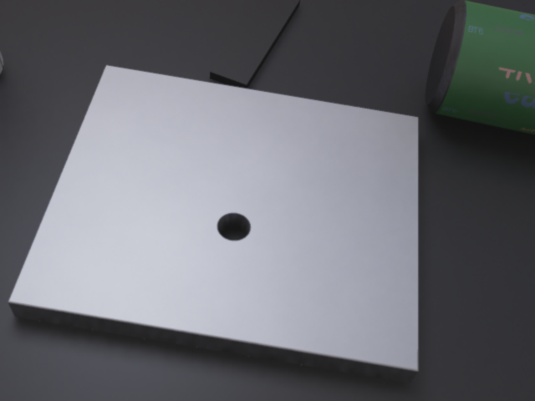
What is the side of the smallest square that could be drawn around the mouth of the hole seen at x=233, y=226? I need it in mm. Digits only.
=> 17
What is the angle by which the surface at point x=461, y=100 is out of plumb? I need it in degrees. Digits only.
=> 1
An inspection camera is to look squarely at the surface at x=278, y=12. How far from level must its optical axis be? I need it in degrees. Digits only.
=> 90
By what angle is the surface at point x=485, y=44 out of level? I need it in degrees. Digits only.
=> 33
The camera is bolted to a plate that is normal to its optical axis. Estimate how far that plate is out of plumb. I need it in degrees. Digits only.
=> 53
